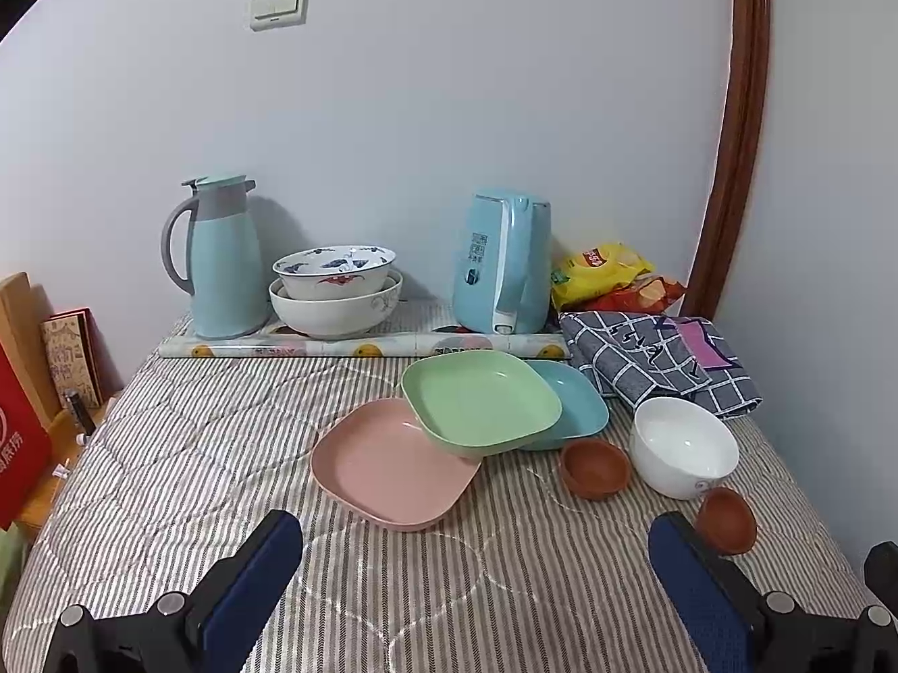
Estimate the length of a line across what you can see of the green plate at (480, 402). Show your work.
True size ≈ 13.6 cm
Opposite edges: (418, 418), (547, 382)
Apparent size = √((547 − 418)² + (418 − 382)²) = 134 px
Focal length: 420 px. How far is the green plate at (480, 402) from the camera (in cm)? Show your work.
Depth = focal length × true size / apparent size = 420 × 13.6 / 134 = 42.6 cm
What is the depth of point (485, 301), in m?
0.566
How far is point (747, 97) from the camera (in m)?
0.491
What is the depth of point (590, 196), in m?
0.645
